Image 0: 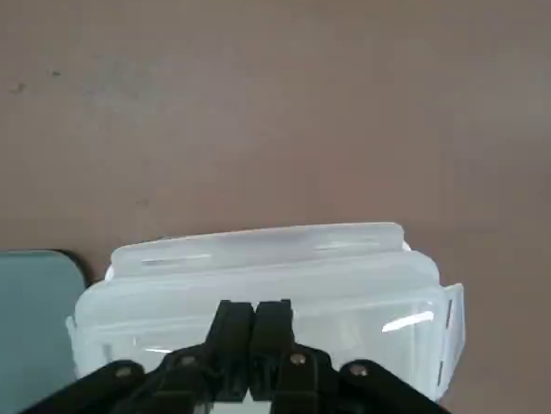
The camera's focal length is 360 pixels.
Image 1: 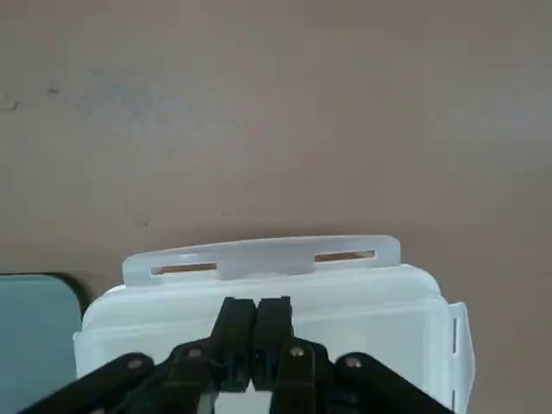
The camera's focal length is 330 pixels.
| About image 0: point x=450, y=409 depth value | 39.4 centimeters |
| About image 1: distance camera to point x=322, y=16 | 30.3 centimeters |
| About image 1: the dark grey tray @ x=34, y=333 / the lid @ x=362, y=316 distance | 28.5 centimeters |
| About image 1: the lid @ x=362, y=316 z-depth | 21.0 centimeters |
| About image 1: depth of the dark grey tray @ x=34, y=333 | 29.3 centimeters |
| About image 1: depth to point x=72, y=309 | 29.4 centimeters |
